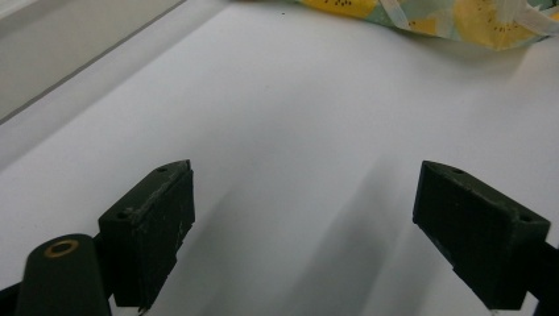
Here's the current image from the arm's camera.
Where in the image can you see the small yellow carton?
not found

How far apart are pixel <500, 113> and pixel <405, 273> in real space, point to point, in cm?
roughly 10.0 cm

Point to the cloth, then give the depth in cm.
<422, 16>, 14.7 cm

